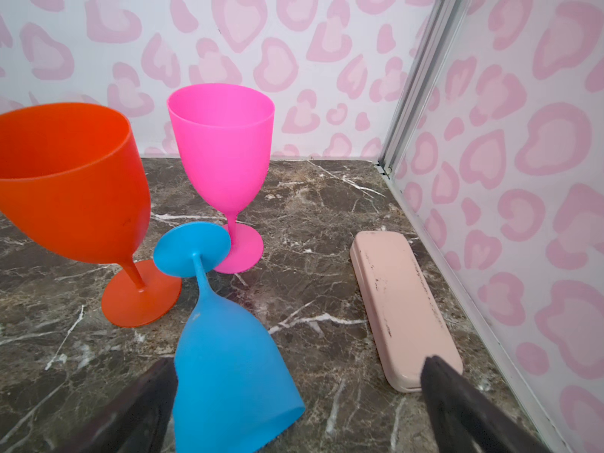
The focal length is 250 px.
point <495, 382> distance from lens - 252 mm
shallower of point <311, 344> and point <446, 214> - Point <311, 344>
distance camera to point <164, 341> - 235 mm
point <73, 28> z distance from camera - 328 mm
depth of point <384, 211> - 403 mm
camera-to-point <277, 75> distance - 409 mm
